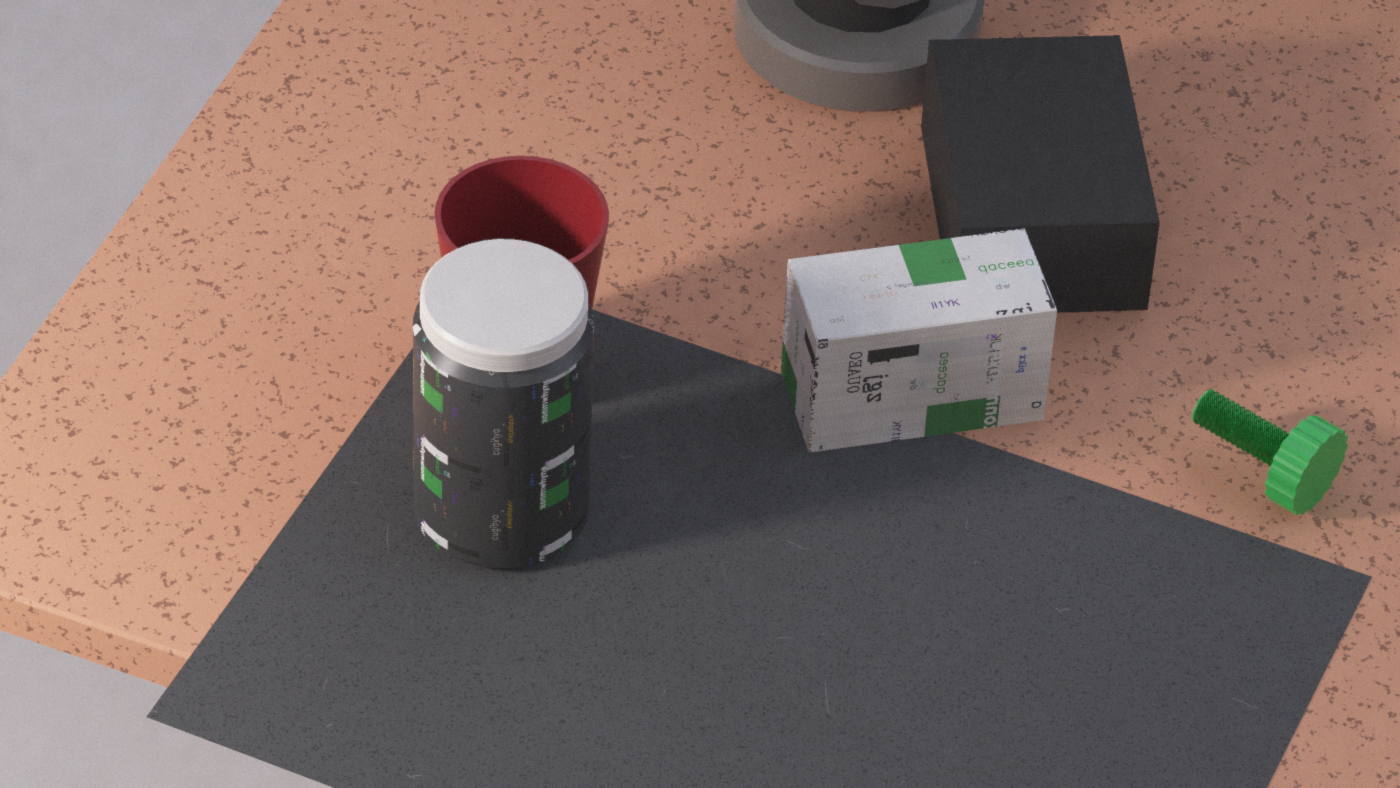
1. Compute the depth of the jar in camera coordinates.
A: 5.1 m
B: 3.5 m
C: 2.4 m
C
2. I'm curious how wide the box at pixel (917,339) is. Round it.
0.1 m
3. What depth would a depth sensor at the camera report for the bolt?
A: 1.7 m
B: 1.1 m
C: 2.5 m
C
4. Quick one: is the jar under 0.044 m wide?
A: No
B: Yes
A
5. Camera-to-box at pixel (917,339) range?
A: 2.5 m
B: 4.1 m
A
